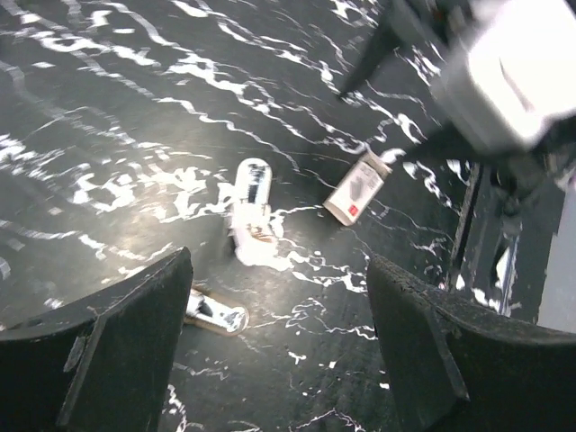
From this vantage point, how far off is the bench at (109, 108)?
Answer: About 28.3cm from the camera.
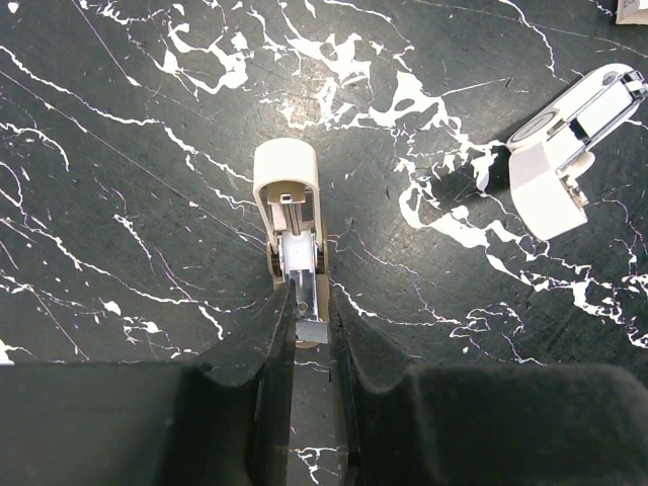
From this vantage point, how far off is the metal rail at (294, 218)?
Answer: About 13.7cm from the camera.
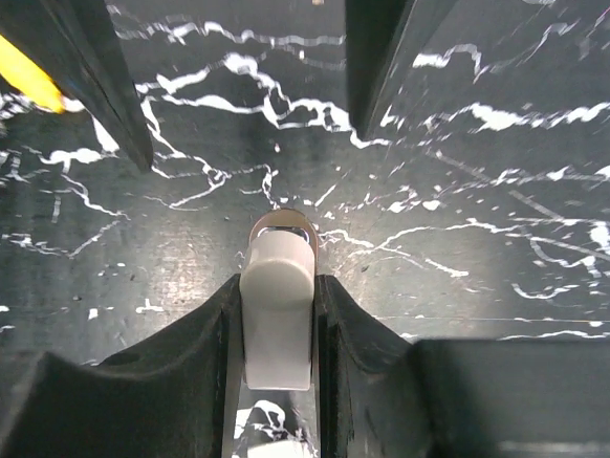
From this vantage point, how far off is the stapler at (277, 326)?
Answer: About 12.7cm from the camera.
